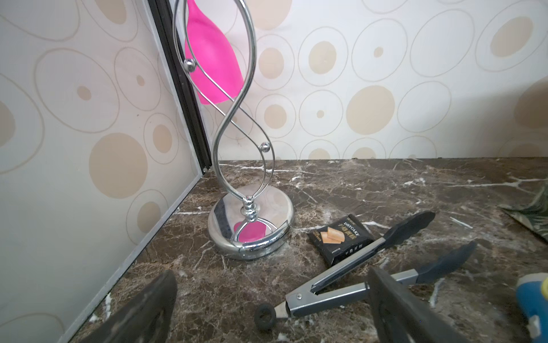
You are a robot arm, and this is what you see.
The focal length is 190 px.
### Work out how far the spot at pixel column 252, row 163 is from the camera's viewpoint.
493 mm.

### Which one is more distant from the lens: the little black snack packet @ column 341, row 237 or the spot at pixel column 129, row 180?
The spot at pixel column 129, row 180.

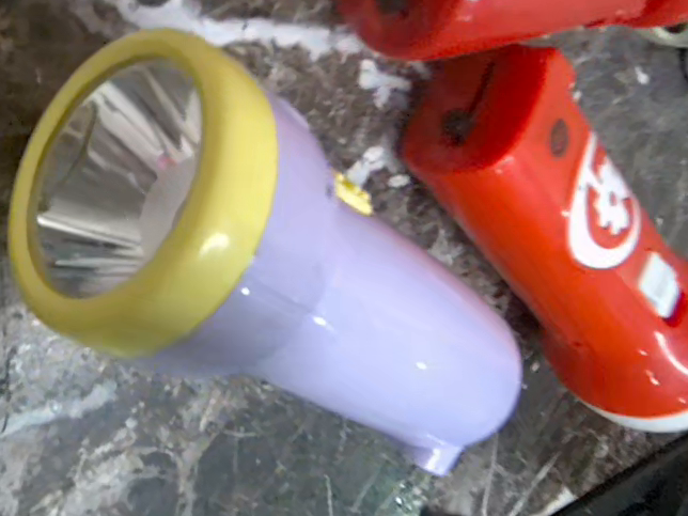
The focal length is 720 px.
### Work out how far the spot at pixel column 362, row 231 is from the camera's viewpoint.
129 mm.

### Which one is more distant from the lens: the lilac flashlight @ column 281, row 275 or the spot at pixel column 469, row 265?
The spot at pixel column 469, row 265.

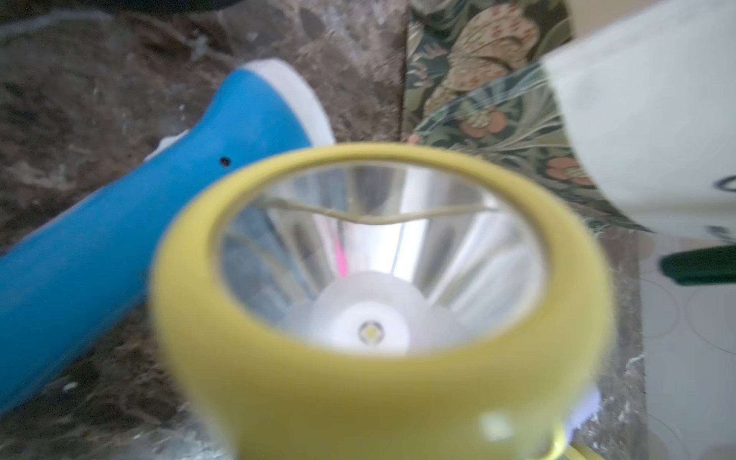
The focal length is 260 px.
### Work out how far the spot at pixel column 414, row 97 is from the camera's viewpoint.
174 mm.

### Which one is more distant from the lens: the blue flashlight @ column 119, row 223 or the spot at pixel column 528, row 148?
The spot at pixel column 528, row 148.

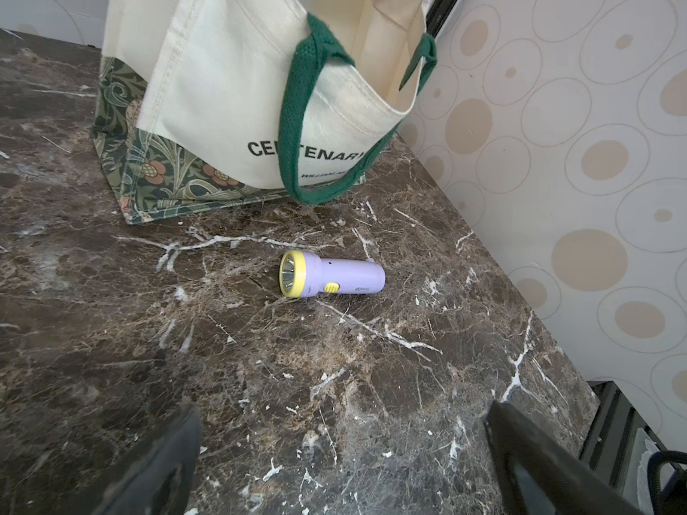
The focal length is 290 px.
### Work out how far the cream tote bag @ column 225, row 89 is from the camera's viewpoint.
204 mm.

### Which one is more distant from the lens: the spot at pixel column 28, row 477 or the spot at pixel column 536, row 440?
The spot at pixel column 28, row 477.

